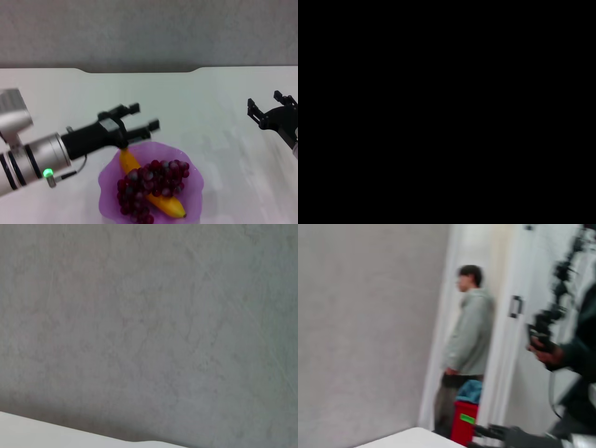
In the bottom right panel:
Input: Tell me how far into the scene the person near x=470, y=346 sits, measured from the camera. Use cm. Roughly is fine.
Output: 255 centimetres
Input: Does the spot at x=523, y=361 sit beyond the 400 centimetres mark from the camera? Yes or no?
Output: no
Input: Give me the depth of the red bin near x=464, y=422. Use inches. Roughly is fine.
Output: 85 inches
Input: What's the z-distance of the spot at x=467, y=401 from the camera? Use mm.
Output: 2262 millimetres
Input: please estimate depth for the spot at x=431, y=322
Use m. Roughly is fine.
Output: 0.93 metres
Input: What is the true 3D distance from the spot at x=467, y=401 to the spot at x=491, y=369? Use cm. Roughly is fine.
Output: 39 centimetres
